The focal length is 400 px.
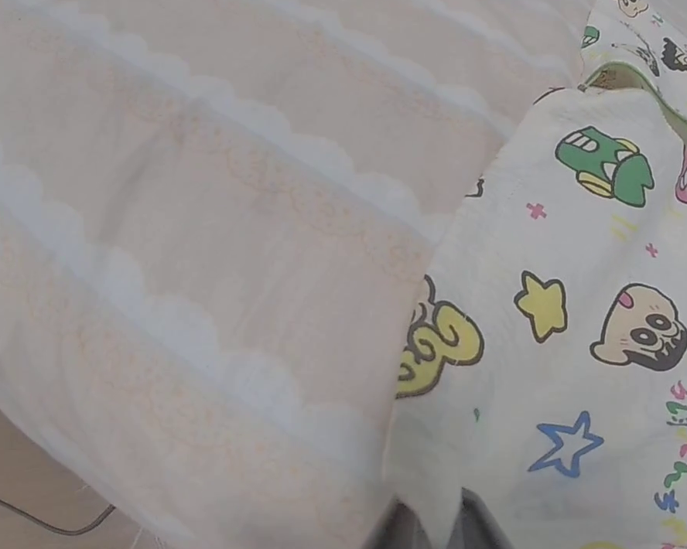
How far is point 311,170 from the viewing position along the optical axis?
14.6 centimetres

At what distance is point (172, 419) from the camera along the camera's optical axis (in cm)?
11.3

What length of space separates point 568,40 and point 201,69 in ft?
0.765

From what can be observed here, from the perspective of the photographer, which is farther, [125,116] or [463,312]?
[125,116]

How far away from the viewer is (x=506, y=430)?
97 mm

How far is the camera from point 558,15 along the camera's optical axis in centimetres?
24.1

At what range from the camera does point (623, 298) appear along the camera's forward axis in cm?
12.0

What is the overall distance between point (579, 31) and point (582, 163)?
0.186 meters

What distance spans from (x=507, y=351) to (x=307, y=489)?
70mm

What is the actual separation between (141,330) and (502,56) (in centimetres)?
22.1

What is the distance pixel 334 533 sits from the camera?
106 mm

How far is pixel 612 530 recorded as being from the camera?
0.084 m

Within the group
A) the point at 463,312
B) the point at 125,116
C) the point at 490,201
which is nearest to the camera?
the point at 463,312

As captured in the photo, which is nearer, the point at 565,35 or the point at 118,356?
the point at 118,356

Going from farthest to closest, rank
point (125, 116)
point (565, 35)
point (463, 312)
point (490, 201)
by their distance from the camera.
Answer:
1. point (565, 35)
2. point (125, 116)
3. point (490, 201)
4. point (463, 312)

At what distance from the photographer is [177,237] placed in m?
0.130

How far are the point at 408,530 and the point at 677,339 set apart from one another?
4.84 inches

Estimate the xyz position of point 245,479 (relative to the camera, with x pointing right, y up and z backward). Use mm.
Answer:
(-30, -58, -110)

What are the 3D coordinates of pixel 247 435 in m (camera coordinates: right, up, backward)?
(-0.029, -0.046, -0.112)

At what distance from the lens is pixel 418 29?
7.84 inches

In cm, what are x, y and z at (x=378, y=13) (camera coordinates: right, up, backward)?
(1.4, 14.5, -20.1)

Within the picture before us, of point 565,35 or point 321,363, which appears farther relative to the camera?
point 565,35

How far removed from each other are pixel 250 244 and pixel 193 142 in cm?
4.9
